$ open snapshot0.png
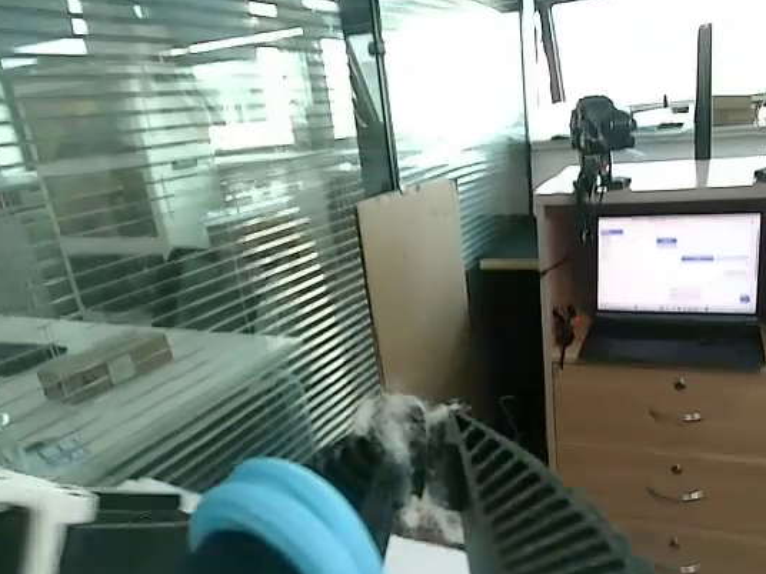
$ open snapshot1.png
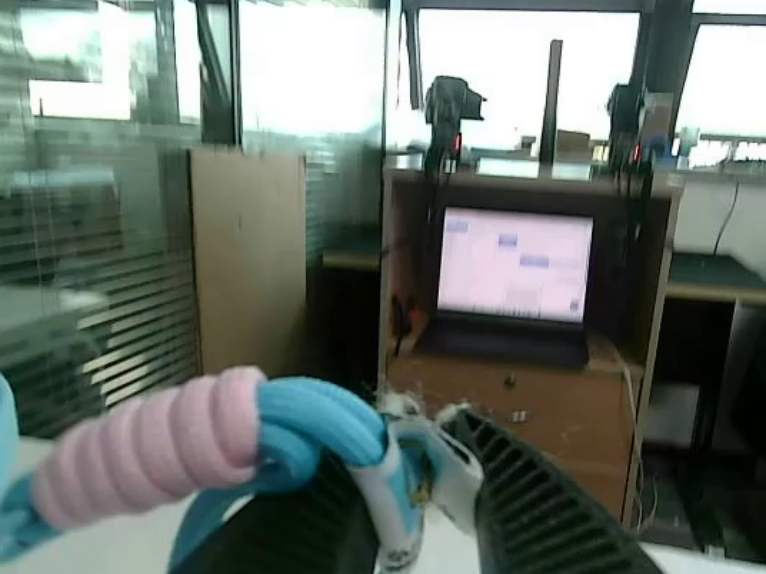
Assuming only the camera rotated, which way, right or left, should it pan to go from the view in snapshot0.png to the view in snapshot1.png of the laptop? Right.
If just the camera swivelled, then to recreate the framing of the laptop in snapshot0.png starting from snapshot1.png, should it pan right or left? Left.
